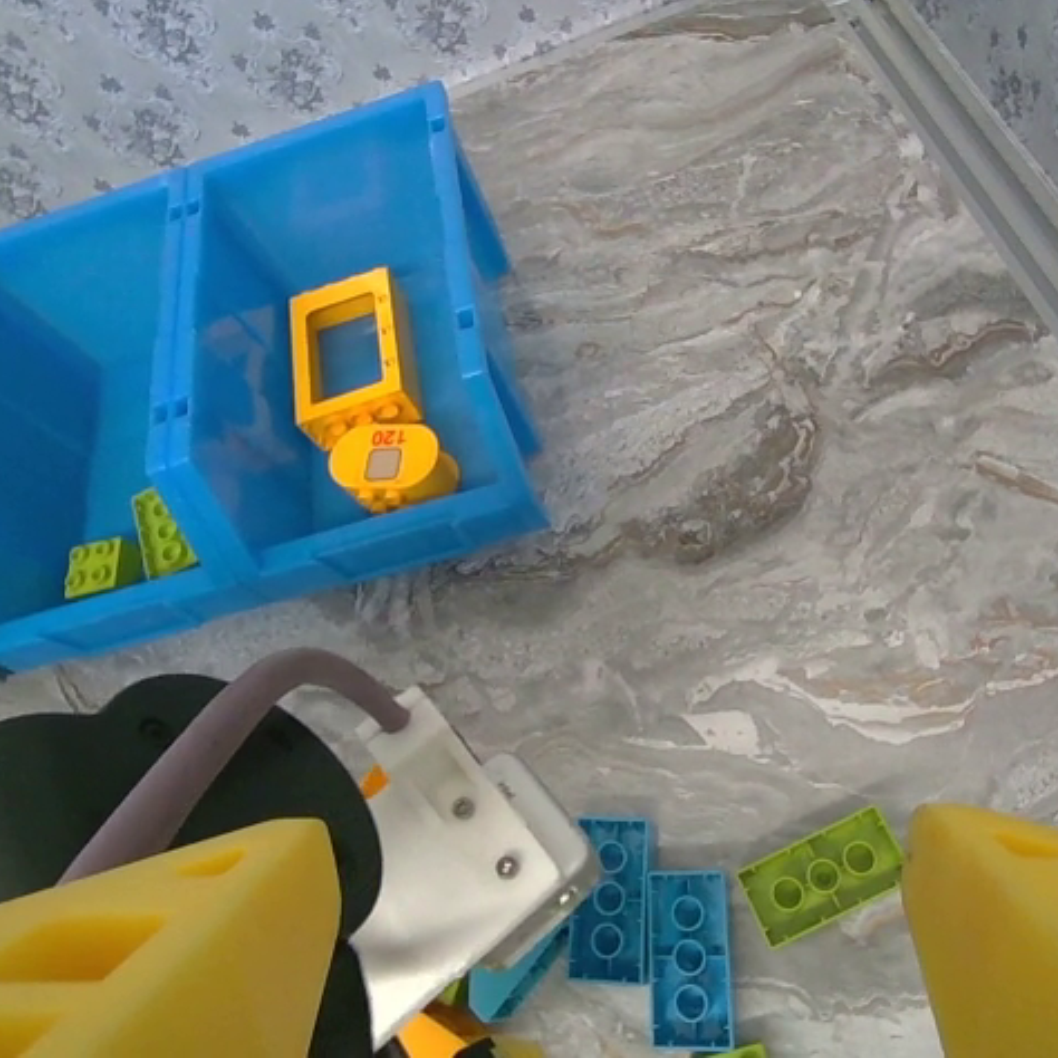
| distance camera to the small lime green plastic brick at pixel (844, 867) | 34.2 cm |
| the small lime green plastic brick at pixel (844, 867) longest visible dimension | 6.3 cm |
